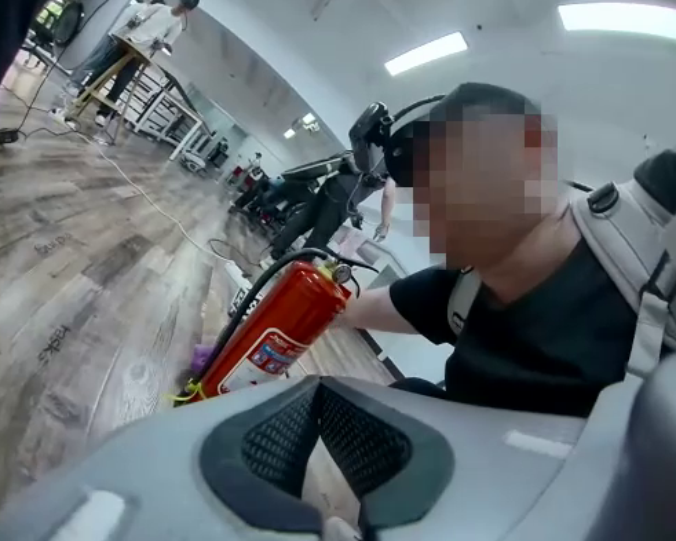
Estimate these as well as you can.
How far off is pixel column 376, row 198 from whoever took this picture?

Its depth is about 3.36 meters.

Work out which of the white label near column 273, row 350 and pixel column 376, row 255 is closer to the camera.

It's the white label near column 273, row 350.

Work out how far pixel column 326, row 361 is from the camera's viewpoint.

It's roughly 1.09 meters from the lens.

What distance separates pixel column 159, row 240 from the camera?

The camera is 0.73 meters from pixel column 159, row 240.

Checking: how far is pixel column 326, row 361 from the white label near column 273, row 350?

Best guess: 0.86 meters.

Determine whether pixel column 227, row 214 is located at a distance greater than 4 meters from the camera.

Nope

